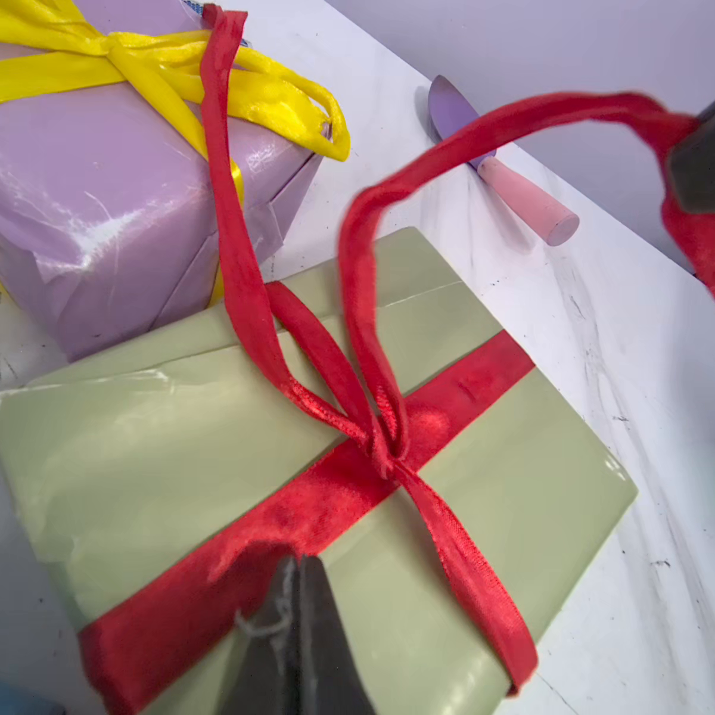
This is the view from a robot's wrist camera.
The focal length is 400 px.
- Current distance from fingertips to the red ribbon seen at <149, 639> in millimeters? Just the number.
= 35
